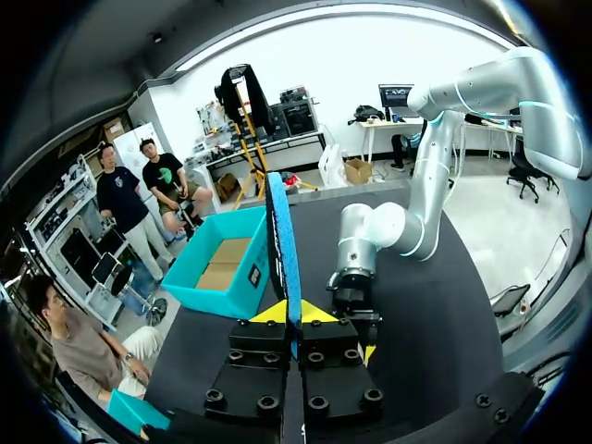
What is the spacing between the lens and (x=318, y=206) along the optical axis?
2.802ft

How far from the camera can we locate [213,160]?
2810mm

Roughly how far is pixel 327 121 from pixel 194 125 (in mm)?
2391

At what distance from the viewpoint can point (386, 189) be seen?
0.820 metres

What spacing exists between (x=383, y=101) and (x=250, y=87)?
1812 millimetres

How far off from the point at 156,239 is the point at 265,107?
2006mm

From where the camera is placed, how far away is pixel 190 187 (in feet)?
6.879

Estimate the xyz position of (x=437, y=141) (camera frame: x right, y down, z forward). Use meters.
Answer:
(0.359, -0.214, 0.357)

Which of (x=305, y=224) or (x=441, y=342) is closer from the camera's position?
(x=441, y=342)

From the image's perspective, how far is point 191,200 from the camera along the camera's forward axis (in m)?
2.134

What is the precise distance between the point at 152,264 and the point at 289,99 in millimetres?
2690

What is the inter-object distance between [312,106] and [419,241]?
2.391 metres

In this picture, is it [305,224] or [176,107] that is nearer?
[305,224]

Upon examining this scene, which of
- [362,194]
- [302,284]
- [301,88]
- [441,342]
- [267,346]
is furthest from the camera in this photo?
[301,88]

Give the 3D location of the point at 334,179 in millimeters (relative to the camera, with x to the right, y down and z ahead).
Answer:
(487, -572, 2312)

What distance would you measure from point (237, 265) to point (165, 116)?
3.326 m

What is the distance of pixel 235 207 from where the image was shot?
2.848 metres

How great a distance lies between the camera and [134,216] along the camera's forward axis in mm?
1564

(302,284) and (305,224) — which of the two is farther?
(305,224)

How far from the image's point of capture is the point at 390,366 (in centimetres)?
29.7

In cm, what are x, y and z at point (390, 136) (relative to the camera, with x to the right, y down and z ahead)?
(153.0, -143.4, 260.0)

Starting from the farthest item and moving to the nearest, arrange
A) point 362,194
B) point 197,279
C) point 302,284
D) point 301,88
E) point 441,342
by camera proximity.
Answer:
point 301,88 → point 362,194 → point 197,279 → point 302,284 → point 441,342

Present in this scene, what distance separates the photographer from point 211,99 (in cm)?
261.1
